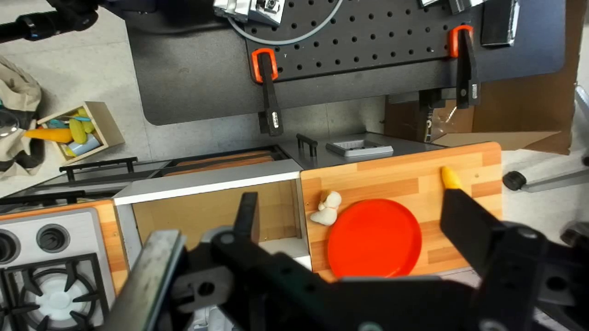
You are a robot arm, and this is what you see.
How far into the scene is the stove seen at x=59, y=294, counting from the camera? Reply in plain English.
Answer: Roughly 57.2 centimeters from the viewpoint.
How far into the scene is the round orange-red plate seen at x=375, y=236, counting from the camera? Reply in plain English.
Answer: Roughly 65.2 centimeters from the viewpoint.
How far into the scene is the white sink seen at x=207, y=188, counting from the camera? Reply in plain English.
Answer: Roughly 63.6 centimeters from the viewpoint.
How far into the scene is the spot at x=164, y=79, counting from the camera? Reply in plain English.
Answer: Roughly 43.6 centimeters from the viewpoint.
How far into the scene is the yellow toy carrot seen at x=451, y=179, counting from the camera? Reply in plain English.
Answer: Roughly 63.4 centimeters from the viewpoint.
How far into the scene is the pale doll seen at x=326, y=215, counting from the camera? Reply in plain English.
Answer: Roughly 61.8 centimeters from the viewpoint.
